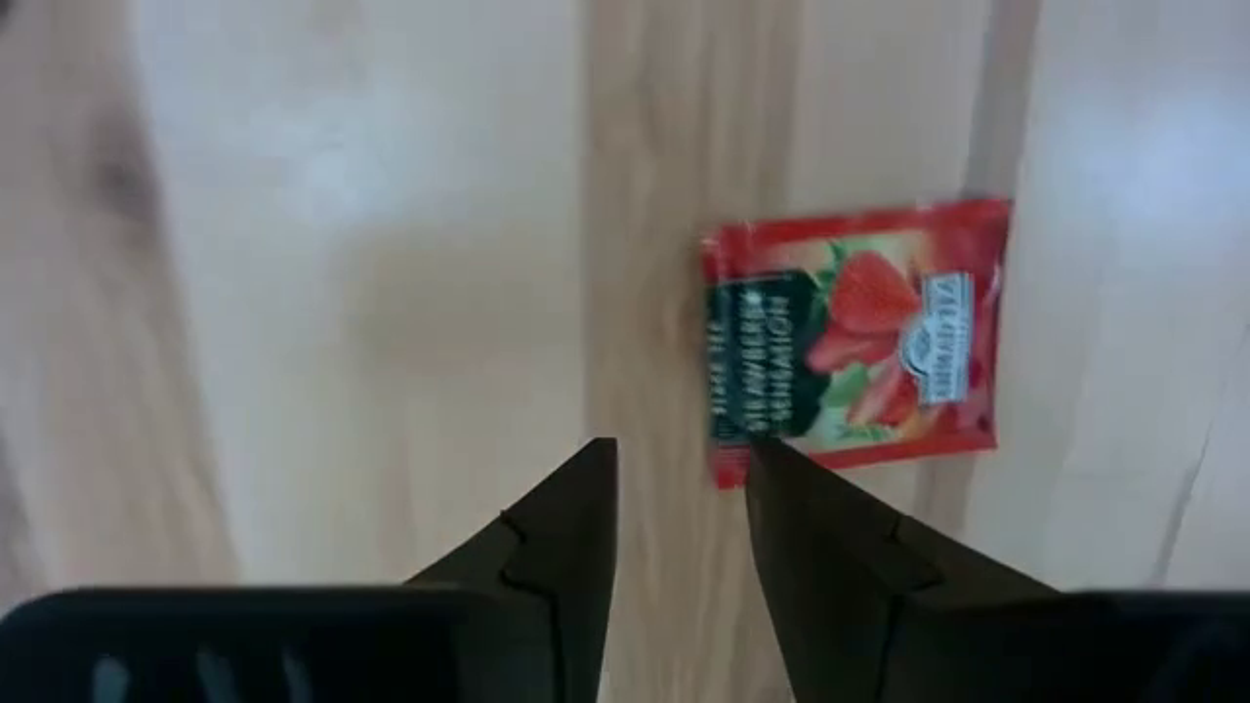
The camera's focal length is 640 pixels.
Is the breadth of the red strawberry sachet smaller than 10 cm? (Y/N)
Answer: Y
Camera-to-red strawberry sachet range?
Answer: Estimated at 15.2 cm.
